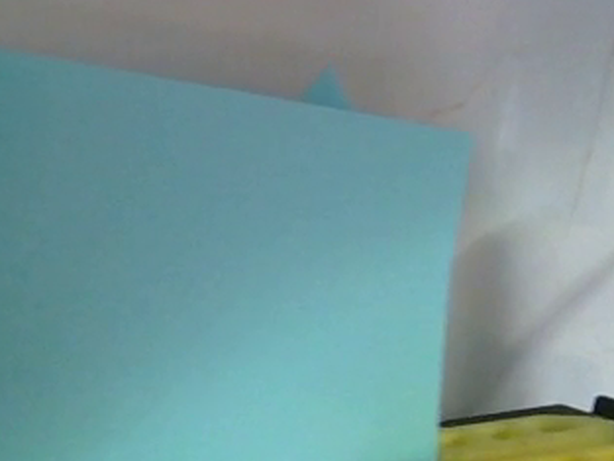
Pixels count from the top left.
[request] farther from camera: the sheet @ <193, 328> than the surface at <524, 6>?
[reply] no
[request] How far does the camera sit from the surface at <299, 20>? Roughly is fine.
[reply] The estimated depth of the surface at <299, 20> from the camera is 14 centimetres.
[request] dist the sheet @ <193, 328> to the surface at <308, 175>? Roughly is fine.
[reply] The distance separating the sheet @ <193, 328> and the surface at <308, 175> is roughly 3 centimetres.
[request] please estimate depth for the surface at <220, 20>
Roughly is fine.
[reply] Measured from the camera, the surface at <220, 20> is 12 centimetres away.
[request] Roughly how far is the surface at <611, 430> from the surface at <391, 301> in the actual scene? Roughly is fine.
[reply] The surface at <611, 430> and the surface at <391, 301> sit about 6 centimetres from each other.
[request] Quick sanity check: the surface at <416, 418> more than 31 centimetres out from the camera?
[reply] no
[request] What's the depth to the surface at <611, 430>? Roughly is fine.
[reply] The scene depth at the surface at <611, 430> is 17 centimetres.
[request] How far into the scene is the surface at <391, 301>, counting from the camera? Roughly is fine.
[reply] The distance between the lens and the surface at <391, 301> is 14 centimetres.
